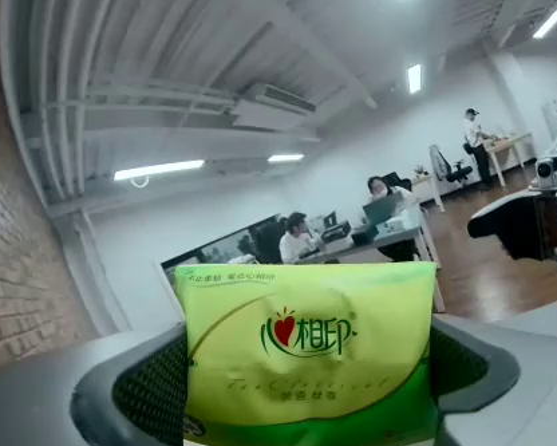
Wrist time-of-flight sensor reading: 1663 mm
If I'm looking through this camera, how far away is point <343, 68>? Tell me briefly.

I'd estimate 222.5 centimetres.

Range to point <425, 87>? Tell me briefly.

294.3 centimetres, roughly.

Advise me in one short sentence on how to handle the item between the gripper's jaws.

Grip it gently by its sides so the soft packaging isn't crushed or torn.

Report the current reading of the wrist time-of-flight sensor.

1663 mm

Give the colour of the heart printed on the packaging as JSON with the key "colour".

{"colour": "red"}

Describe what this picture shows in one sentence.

A gripper holds a green and yellow-green pack with a red heart on it, in an office with people at desks, a brick wall and a white ceiling with exposed pipes.

